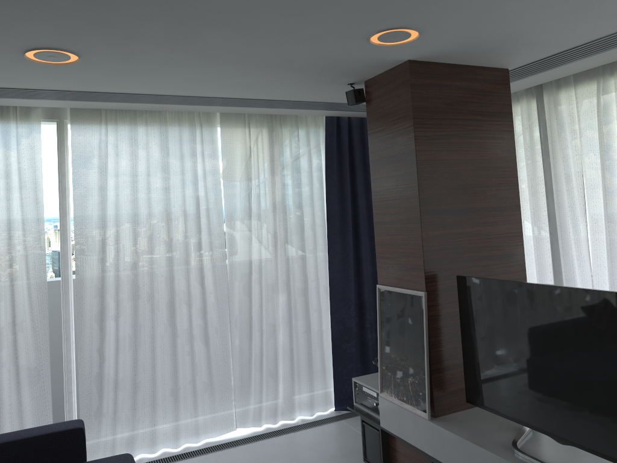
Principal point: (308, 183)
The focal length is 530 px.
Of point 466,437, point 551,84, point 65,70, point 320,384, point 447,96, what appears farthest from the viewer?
point 320,384

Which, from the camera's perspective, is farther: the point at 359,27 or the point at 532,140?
the point at 532,140

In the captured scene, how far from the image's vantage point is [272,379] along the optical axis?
434 cm

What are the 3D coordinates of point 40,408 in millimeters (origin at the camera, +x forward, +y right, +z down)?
(3673, -1852, 1548)

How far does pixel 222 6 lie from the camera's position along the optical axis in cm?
219

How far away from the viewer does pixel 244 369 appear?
14.0 ft

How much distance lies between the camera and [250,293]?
14.0 feet

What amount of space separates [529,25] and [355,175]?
7.82ft

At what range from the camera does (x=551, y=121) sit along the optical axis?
3.98 metres

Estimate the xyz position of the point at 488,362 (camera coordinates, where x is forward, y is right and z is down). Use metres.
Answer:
(2.81, 0.95, 0.94)

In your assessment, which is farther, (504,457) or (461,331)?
(461,331)

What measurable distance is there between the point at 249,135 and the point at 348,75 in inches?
50.7

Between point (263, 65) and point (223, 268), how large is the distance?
6.08ft

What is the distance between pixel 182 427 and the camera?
4.02 meters

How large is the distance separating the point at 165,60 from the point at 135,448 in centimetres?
280

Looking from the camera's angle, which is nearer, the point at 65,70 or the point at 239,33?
the point at 239,33

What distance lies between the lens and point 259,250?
4.39 metres

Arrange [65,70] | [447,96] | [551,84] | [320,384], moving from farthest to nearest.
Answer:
[320,384] > [551,84] > [447,96] > [65,70]

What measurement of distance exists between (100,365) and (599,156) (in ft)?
12.4

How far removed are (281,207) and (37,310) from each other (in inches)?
77.6

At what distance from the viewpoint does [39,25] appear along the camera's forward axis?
2.28m

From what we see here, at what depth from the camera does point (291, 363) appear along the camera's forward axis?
441 centimetres

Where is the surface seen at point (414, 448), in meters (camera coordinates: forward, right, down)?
(3.07, 0.61, 1.52)
